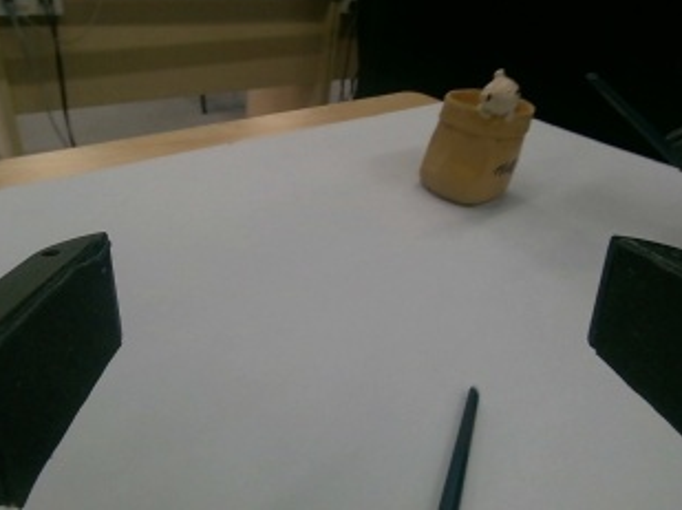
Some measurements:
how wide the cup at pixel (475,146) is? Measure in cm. In reality, the cup at pixel (475,146) is 6.8 centimeters wide.
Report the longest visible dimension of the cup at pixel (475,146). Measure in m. Tip to tip, the cup at pixel (475,146) measures about 0.104 meters.
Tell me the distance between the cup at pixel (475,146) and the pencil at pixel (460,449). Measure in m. Measured in 3D, the distance from the cup at pixel (475,146) to the pencil at pixel (460,449) is 0.248 meters.
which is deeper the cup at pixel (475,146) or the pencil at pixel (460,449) Of the cup at pixel (475,146) and the pencil at pixel (460,449), the one with the larger depth is the cup.
